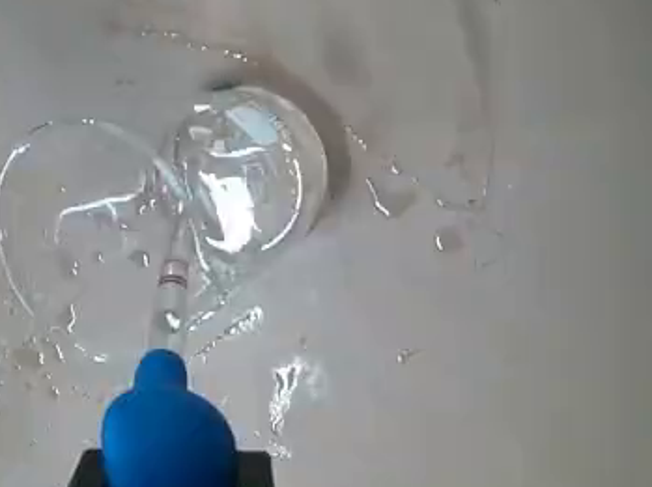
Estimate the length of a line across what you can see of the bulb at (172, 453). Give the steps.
True size ~ 2.6 cm
Edges: (103, 466), (234, 443)
Size in the image = sqrt((234 - 103)**2 + (466 - 443)**2) = 133 px
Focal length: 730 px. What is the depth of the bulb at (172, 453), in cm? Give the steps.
Distance from the camera = focal length * true size / size in the image = 730 * 2.6 / 133 = 14.3 cm
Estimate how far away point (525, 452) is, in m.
0.324
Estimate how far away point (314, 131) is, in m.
0.329
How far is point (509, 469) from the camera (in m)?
0.330
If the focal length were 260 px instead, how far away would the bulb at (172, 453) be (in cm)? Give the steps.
Distance from the camera = focal length * true size / size in the image = 260 * 2.6 / 133 = 5.1 cm
